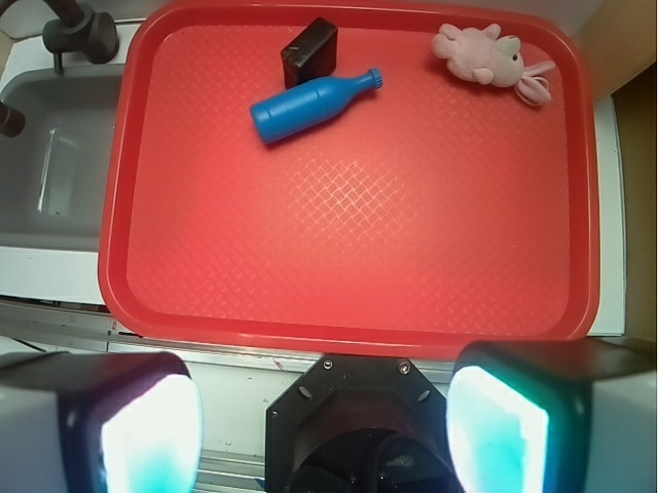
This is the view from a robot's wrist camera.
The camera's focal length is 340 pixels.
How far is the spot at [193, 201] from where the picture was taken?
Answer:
0.297 metres
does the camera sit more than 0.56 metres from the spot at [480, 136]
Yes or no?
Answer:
no
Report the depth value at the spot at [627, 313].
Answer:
0.292 metres
